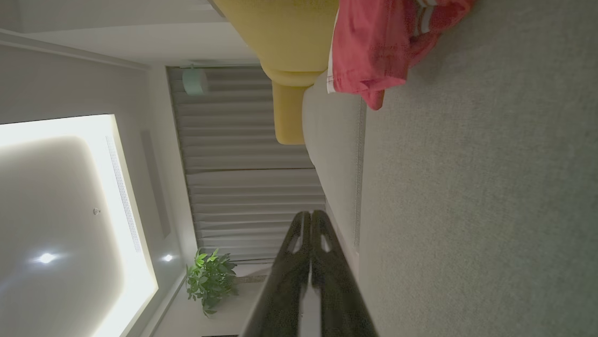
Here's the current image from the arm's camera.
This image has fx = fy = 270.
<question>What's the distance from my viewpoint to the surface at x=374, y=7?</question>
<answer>18.1 centimetres</answer>
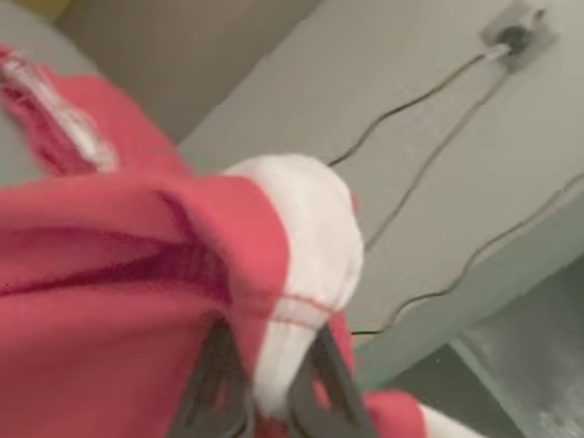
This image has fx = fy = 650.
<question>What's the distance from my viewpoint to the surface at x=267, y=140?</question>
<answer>117.2 centimetres</answer>
